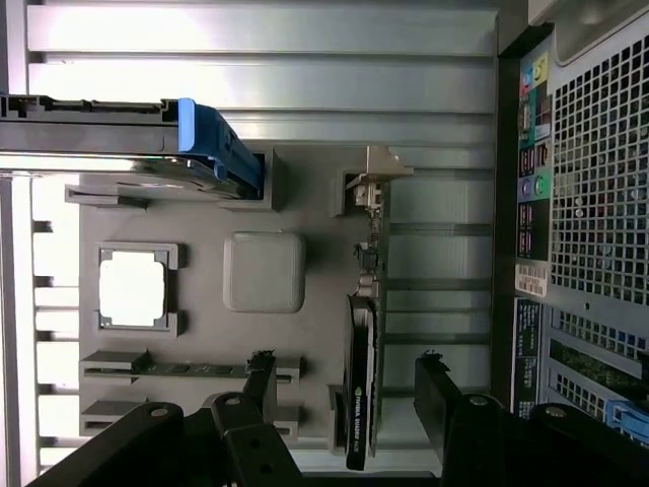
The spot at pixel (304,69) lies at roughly 27.9 cm from the camera.
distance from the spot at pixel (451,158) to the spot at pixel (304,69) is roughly 12.1 cm
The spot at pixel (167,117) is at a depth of 13.0 cm.
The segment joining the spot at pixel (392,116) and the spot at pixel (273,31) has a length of 10.3 cm.
